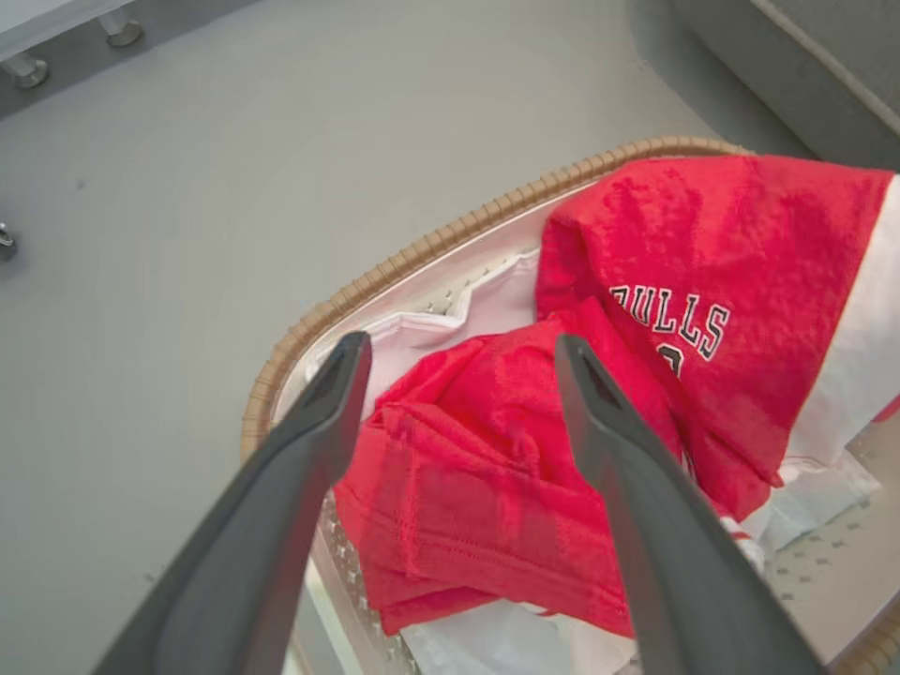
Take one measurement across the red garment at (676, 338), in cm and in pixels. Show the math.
Physical size ≈ 26.8 cm
Edge pixels: (408, 624), (838, 166)
Size in the image = √((838 - 408)² + (624 - 166)²) = 628 px
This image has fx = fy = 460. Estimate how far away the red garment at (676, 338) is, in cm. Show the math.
Distance from the camera = focal length × physical size / size in the image = 460 × 26.8 / 628 = 19.6 cm
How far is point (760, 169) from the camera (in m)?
0.20
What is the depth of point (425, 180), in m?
0.40
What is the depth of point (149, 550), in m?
0.31
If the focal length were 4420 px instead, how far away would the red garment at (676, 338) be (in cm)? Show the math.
Distance from the camera = focal length × physical size / size in the image = 4420 × 26.8 / 628 = 188.6 cm
